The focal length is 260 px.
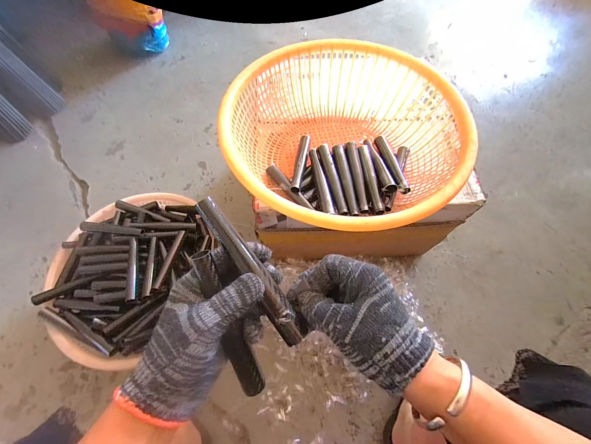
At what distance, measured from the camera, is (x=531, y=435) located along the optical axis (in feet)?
0.594

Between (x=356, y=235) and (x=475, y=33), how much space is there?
1208mm

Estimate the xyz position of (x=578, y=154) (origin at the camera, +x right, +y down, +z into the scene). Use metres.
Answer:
(0.956, -0.230, 0.894)

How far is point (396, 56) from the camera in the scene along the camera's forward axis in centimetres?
50.4

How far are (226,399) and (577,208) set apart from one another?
3.729ft

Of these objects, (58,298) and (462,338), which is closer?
(58,298)

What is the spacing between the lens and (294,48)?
1.660ft

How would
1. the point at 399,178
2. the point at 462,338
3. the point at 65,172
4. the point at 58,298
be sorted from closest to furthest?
the point at 399,178 < the point at 58,298 < the point at 462,338 < the point at 65,172

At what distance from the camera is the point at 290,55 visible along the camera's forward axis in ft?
1.674

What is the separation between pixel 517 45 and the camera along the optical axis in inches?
46.02

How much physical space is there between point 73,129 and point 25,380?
791 mm

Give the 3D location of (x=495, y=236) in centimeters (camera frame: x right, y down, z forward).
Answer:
(59.3, 4.3, 78.2)

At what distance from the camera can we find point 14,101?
0.914 meters

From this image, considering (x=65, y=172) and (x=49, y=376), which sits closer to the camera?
(x=49, y=376)

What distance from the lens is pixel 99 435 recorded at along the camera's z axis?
178mm

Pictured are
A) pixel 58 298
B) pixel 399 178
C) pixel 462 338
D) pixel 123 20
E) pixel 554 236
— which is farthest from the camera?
pixel 123 20

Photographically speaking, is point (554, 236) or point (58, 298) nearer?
point (58, 298)

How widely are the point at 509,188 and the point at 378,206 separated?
68.8cm

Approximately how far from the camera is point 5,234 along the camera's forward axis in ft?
2.538

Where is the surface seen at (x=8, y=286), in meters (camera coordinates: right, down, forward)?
(-0.774, 0.175, 0.713)

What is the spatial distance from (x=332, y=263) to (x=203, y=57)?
4.017ft

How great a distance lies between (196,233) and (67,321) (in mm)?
319

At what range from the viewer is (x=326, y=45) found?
20.48 inches
